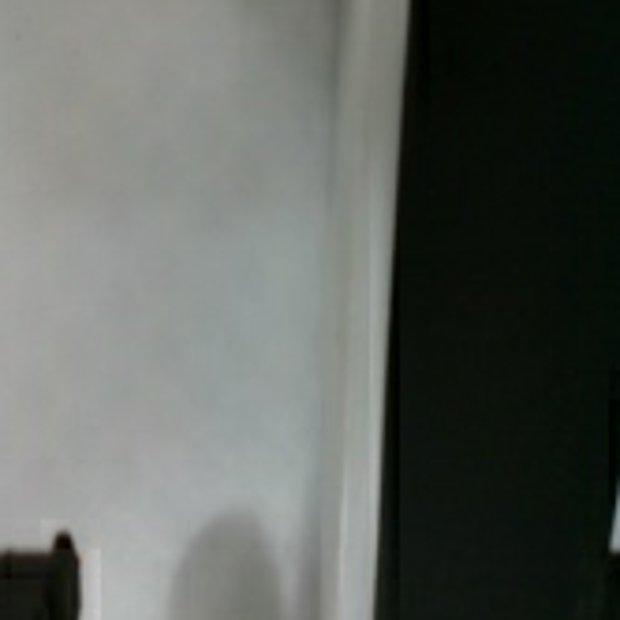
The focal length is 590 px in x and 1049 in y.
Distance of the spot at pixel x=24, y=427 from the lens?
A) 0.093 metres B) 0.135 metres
B)
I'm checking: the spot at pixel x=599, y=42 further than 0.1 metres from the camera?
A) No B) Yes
B)
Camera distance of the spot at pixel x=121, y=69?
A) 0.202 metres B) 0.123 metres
B)
